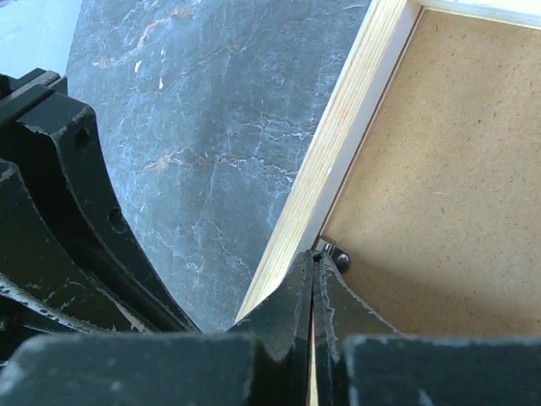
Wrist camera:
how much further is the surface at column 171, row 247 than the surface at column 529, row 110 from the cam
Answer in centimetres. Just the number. 15.1
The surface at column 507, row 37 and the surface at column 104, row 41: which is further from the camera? surface at column 104, row 41
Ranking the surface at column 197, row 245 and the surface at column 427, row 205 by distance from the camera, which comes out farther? surface at column 197, row 245
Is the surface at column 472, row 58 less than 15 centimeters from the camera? Yes
